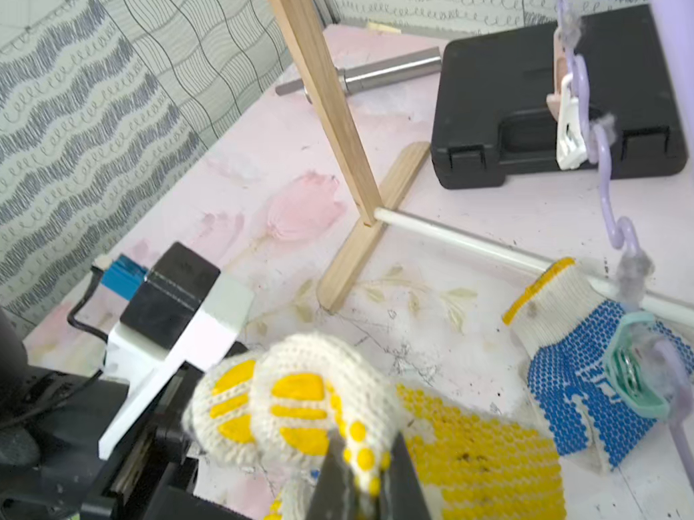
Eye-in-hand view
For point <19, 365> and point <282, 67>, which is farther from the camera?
point <282, 67>
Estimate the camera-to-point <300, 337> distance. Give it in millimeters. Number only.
105
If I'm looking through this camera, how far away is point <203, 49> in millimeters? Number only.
688
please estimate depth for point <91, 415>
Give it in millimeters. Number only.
236
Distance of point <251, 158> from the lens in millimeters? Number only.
661
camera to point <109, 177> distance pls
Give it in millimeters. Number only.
668
